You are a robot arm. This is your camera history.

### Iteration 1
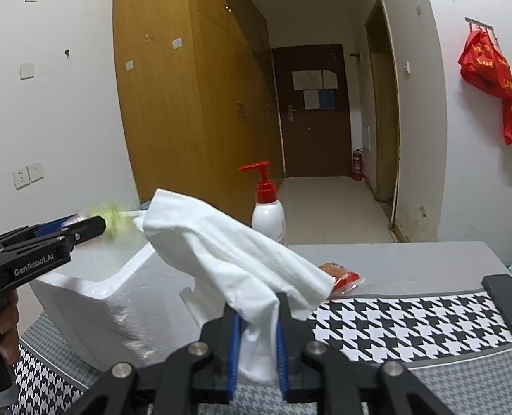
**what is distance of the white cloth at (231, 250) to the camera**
0.12 meters, roughly.

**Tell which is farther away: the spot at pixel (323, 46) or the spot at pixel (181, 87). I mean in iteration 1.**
It would be the spot at pixel (323, 46).

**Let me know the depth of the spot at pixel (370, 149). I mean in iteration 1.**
Looks like 2.84 meters.


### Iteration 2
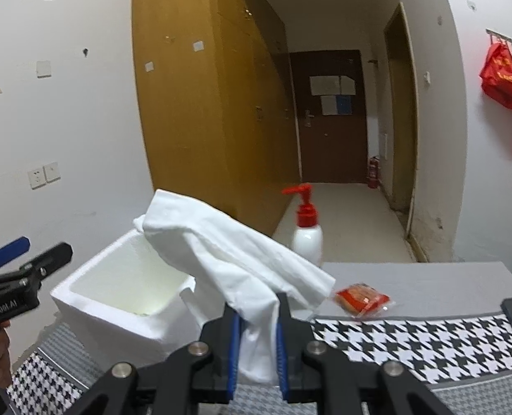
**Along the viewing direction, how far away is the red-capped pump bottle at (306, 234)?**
That's 0.32 meters.

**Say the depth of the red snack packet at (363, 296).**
Roughly 0.35 meters.

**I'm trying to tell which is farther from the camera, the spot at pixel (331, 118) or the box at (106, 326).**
The more distant is the spot at pixel (331, 118).

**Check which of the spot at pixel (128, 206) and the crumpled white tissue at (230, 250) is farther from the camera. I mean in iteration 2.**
The spot at pixel (128, 206) is the more distant one.


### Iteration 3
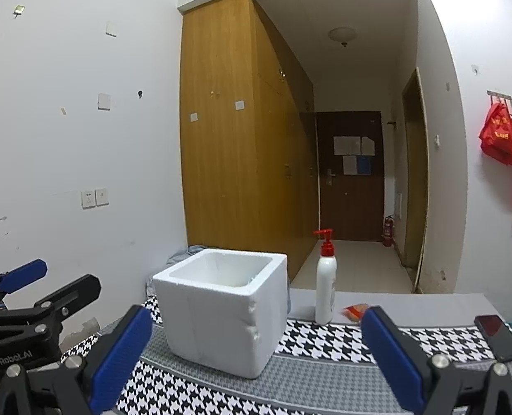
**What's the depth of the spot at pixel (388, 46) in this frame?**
About 2.16 meters.


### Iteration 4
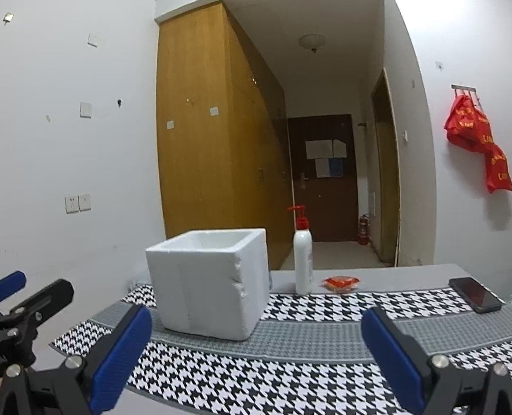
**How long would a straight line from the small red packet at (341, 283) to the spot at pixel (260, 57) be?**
approx 2.82 meters

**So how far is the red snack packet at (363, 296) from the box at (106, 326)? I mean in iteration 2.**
Estimated: 0.35 meters.

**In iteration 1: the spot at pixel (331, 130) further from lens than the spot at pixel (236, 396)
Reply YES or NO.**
YES

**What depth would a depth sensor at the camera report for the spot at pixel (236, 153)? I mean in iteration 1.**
Its depth is about 1.86 meters.

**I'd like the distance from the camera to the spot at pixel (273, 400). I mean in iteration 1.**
Its depth is about 0.20 meters.

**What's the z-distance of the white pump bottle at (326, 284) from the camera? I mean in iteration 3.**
Depth: 0.46 meters.

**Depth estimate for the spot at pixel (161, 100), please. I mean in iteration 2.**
1.38 meters, roughly.

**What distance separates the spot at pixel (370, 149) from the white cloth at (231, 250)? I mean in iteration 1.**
Approximately 3.16 meters.

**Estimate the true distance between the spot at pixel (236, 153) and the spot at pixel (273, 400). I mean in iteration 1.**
Best guess: 1.77 meters.

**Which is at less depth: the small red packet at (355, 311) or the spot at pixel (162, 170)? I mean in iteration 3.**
The small red packet at (355, 311) is closest.

